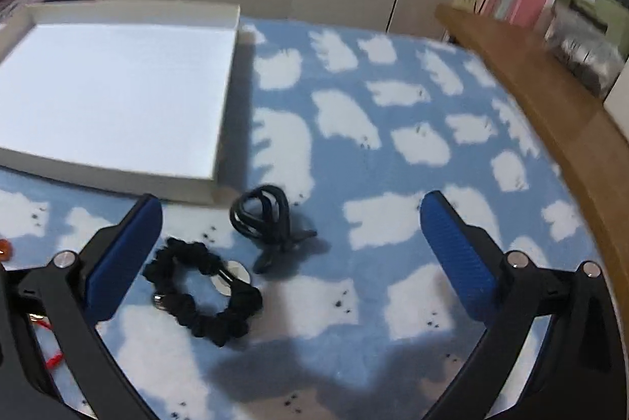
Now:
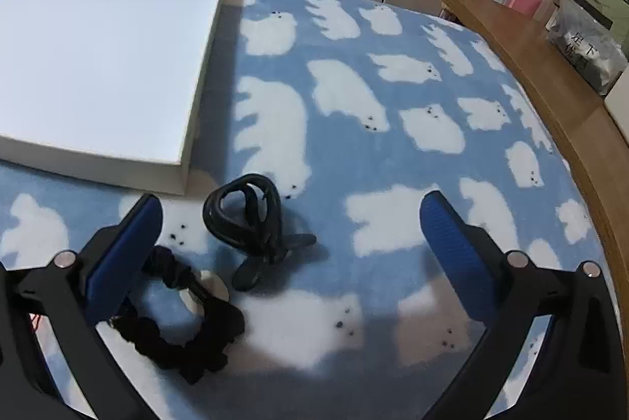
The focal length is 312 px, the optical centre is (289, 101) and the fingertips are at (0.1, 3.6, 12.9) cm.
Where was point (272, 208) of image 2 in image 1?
[282, 211]
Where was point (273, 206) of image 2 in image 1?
[283, 209]
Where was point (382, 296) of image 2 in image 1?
[374, 282]
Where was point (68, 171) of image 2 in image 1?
[114, 188]
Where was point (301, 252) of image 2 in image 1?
[307, 246]
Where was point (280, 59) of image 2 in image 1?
[288, 92]
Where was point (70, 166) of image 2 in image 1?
[116, 183]
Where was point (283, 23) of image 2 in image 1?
[290, 60]
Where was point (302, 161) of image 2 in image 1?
[308, 175]
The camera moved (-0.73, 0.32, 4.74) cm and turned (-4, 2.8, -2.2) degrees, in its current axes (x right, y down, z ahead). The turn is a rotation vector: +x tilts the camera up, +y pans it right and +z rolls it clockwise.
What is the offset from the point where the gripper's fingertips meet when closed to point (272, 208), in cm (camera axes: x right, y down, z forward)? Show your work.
In image 1: (282, 211)
Lens distortion: small
With the camera's turn undone = (282, 211) rotated by (4, -2.8, 2.2) degrees = (263, 187)
Parallax in y = 187 - 208 = -21 px
Pixels from centre = 187 - 101 = 86 px
Depth = (focal length · move down - pixels from centre · move ahead) / parallax = (312 · 0.32 - 86 · 4.74) / (-21) = (99.84 - 407.64) / (-21) = -307.8 / (-21) = 14.7 cm
Right of the camera ≈ -0.8 cm
Down from the camera ≈ 5.2 cm
Offset = (right, down, depth) - fingertips = (-0.8, 5.2, 14.7) - (0.1, 3.6, 12.9) = (-0.9, 1.6, 1.8) cm
Is that point where the fingertips would close? no
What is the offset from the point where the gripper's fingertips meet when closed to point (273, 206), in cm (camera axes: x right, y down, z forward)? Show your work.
In image 1: (283, 209)
Lens distortion: small
With the camera's turn undone = (283, 209) rotated by (4, -2.8, 2.2) degrees = (264, 185)
Parallax in y = 185 - 206 = -21 px
Pixels from centre = 185 - 101 = 84 px
Depth = (focal length · move down - pixels from centre · move ahead) / parallax = (312 · 0.32 - 84 · 4.74) / (-21) = (99.84 - 398.16) / (-21) = -298.32 / (-21) = 14.2 cm
Right of the camera ≈ -0.8 cm
Down from the camera ≈ 5.0 cm
Offset = (right, down, depth) - fingertips = (-0.8, 5.0, 14.2) - (0.1, 3.6, 12.9) = (-0.9, 1.4, 1.3) cm
Is that point where the fingertips would close? maybe
